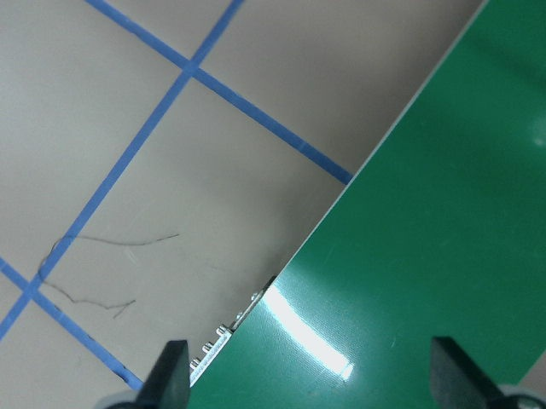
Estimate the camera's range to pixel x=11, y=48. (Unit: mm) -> 362
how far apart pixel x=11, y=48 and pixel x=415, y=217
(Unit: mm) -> 382
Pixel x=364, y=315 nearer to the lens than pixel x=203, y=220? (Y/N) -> Y.
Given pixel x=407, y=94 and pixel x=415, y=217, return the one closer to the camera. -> pixel x=415, y=217
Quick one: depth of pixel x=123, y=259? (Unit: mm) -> 338
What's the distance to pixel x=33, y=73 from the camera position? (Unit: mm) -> 357
